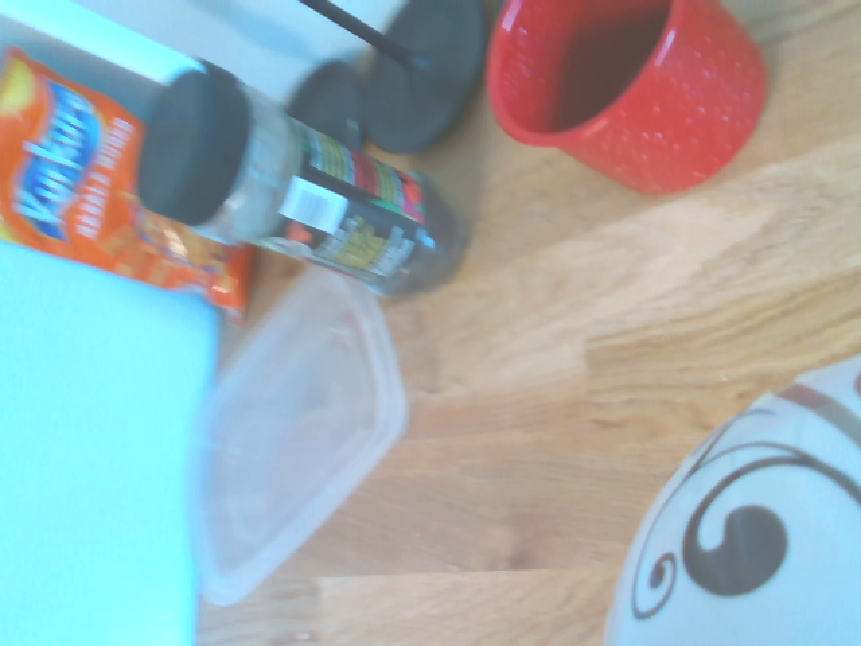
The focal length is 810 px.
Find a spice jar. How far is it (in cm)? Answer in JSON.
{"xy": [296, 189], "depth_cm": 37.8}
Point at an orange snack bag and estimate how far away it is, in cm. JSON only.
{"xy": [106, 202], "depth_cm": 59.0}
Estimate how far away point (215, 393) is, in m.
0.611
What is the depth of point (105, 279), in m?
0.619
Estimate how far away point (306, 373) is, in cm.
53.2
